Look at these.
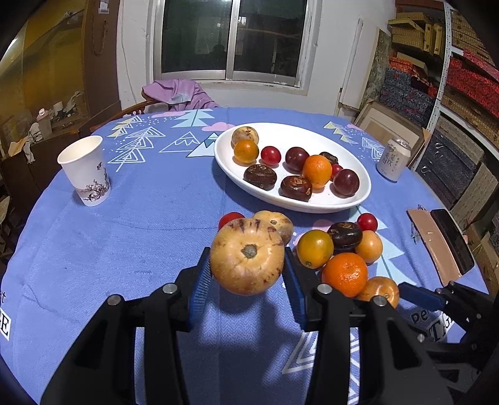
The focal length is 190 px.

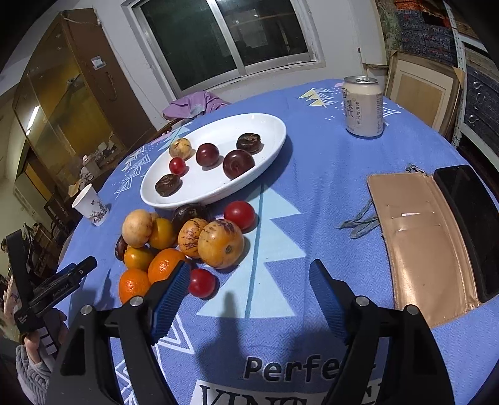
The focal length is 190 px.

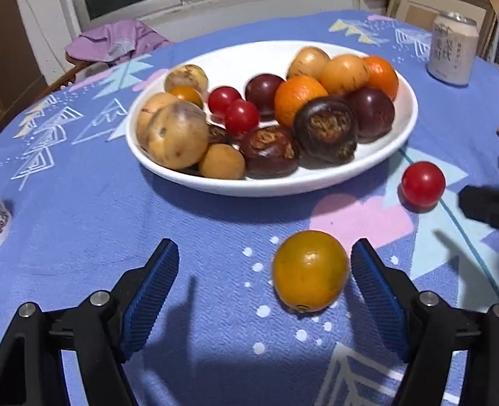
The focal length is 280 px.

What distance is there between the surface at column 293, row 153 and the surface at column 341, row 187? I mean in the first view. About 9.1 cm.
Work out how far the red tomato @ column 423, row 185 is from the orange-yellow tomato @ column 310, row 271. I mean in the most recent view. Approximately 9.3 cm.
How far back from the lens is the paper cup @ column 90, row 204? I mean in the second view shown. Close to 31.6 cm.
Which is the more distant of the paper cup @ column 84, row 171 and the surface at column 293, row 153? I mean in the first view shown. The surface at column 293, row 153 is further away.
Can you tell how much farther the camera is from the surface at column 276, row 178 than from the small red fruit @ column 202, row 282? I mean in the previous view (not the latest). It's 8.9 cm farther away.
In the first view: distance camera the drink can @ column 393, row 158 It's 31.3 cm away.
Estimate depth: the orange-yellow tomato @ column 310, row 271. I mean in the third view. Estimated at 11.4 cm.
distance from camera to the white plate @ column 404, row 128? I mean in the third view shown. Close to 16.6 cm.
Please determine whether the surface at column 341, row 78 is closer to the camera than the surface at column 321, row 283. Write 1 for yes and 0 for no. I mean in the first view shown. 0
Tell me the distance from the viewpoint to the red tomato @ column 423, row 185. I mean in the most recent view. It's roughly 14.4 cm from the lens.
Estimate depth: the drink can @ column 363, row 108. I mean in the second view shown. Roughly 20.5 cm from the viewpoint.
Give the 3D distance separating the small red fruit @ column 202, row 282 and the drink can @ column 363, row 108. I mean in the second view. The distance is about 29.2 cm.
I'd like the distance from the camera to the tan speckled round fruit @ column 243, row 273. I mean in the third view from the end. Its depth is about 9.6 cm.
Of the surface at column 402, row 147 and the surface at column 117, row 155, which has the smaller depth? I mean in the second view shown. That's the surface at column 402, row 147.
